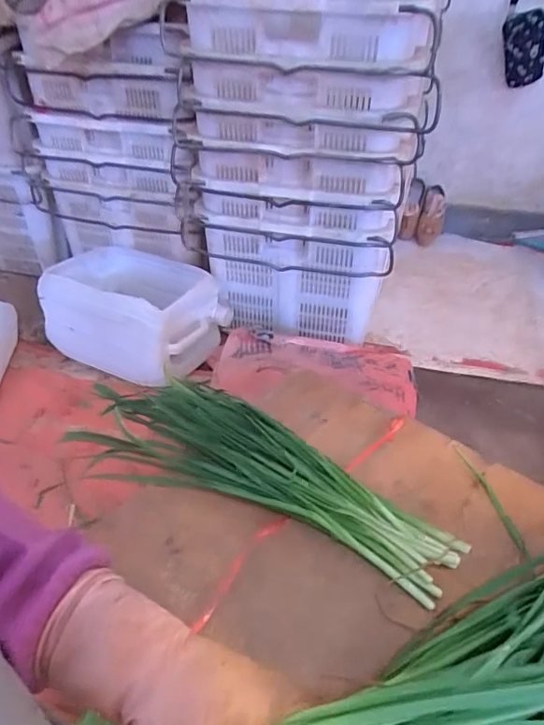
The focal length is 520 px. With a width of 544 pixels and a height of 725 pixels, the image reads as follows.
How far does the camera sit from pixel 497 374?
138.0 centimetres

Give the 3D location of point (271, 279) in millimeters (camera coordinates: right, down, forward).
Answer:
(-1, -210, 1316)

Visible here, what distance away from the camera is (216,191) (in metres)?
1.166

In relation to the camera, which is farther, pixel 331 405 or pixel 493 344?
pixel 493 344

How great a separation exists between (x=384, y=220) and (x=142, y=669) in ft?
3.442

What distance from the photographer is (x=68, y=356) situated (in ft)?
4.217

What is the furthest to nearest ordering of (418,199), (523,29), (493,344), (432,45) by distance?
(418,199) > (523,29) > (493,344) > (432,45)

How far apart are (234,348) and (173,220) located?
386 millimetres

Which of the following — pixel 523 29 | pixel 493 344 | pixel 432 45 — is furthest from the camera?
pixel 523 29

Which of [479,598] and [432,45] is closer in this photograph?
[479,598]

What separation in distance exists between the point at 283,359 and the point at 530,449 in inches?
22.92

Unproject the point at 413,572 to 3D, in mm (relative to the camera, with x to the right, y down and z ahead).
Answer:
(132, 196, 484)

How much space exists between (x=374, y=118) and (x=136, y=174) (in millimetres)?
591

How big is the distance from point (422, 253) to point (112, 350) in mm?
1328

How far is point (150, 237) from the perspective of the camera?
1425 mm

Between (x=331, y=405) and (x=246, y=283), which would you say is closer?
(x=331, y=405)

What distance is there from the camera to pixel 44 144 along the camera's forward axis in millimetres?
1269

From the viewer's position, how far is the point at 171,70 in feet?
3.349

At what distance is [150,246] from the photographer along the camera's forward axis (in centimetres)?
144.0

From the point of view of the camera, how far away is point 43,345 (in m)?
1.385

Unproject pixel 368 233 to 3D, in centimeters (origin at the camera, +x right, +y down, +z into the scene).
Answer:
(21.8, -29.2, 117.0)

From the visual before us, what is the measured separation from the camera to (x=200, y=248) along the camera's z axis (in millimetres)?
1350

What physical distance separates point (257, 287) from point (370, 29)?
0.612 metres
